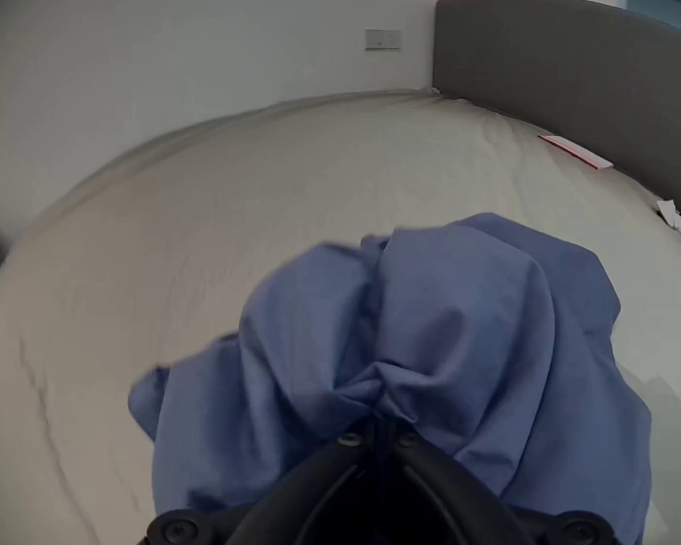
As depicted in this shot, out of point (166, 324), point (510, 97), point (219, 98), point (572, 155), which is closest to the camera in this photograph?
point (166, 324)

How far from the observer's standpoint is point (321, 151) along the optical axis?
45.5cm

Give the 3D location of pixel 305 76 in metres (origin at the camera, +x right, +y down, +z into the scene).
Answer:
(-0.170, -0.798, 0.958)

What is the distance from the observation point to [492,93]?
2.711 ft

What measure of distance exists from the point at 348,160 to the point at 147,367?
14.94 inches

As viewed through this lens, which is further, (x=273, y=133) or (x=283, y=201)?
(x=273, y=133)

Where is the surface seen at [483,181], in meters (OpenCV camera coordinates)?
(0.203, -0.139, 0.355)

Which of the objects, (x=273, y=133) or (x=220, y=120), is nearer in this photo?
(x=273, y=133)

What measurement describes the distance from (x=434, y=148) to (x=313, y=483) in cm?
51.1

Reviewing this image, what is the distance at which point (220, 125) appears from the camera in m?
0.749

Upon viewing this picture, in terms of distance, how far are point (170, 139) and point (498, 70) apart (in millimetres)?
1154

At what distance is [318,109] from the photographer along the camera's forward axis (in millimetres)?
743

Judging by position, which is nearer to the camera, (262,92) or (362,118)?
(362,118)

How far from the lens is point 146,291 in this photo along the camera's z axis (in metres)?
0.243

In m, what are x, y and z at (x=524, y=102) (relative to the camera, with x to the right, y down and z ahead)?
(0.613, -0.629, 0.716)

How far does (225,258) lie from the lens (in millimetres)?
264

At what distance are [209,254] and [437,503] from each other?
284mm

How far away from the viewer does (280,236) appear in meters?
0.281

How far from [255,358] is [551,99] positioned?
1.057m

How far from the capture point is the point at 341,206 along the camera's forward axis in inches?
12.38

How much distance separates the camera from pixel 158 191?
17.03 inches

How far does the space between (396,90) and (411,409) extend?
1270 mm

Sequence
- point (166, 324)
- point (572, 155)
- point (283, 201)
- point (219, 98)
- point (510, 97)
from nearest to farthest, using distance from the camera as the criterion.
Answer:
point (166, 324) → point (283, 201) → point (572, 155) → point (510, 97) → point (219, 98)
